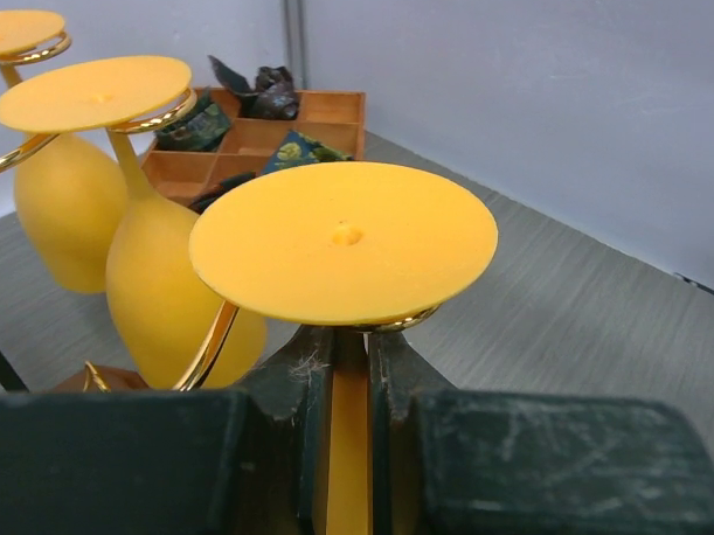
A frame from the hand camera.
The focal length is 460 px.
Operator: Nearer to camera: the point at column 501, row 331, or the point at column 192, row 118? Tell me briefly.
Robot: That's the point at column 501, row 331.
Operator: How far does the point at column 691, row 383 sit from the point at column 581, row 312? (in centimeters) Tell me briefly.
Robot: Just about 10.4 cm.
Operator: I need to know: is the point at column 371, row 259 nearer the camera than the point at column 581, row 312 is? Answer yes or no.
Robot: Yes.
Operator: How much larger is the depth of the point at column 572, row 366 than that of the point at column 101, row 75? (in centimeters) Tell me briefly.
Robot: Roughly 19.8 cm.
